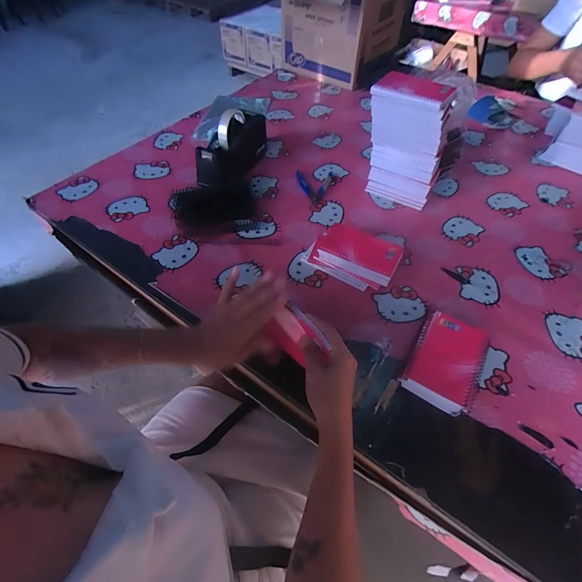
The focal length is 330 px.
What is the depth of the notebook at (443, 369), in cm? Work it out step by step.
Opposite edges: (466, 323), (431, 404)
True size ≈ 12.8 cm
Size in the image = √((466 - 431)² + (404 - 323)²) = 88 px
Depth = focal length × true size / size in the image = 330 × 12.8 / 88 = 48.0 cm
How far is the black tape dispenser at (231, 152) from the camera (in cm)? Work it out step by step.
Opposite edges: (259, 113), (203, 186)
True size ≈ 20.5 cm
Size in the image = √((259 - 203)² + (186 - 113)²) = 92 px
Depth = focal length × true size / size in the image = 330 × 20.5 / 92 = 73.5 cm
